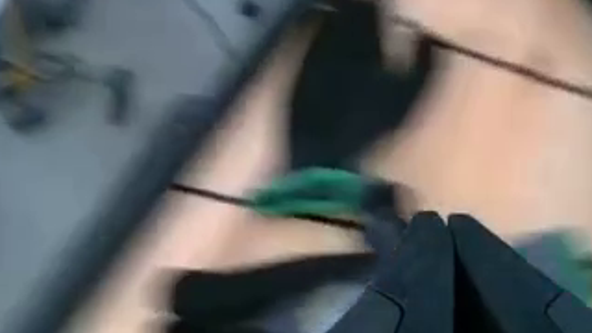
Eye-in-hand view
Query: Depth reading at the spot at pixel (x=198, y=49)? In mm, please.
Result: About 2245 millimeters
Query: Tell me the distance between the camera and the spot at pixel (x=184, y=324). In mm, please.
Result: About 347 millimeters
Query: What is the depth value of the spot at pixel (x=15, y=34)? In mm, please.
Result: About 2697 millimeters
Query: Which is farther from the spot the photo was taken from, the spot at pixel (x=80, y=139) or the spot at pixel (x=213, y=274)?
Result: The spot at pixel (x=80, y=139)
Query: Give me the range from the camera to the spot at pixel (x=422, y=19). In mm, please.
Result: About 460 millimeters
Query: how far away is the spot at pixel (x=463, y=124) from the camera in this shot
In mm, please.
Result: About 374 millimeters
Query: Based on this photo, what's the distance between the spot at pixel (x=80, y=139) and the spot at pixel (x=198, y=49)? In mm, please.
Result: About 505 millimeters
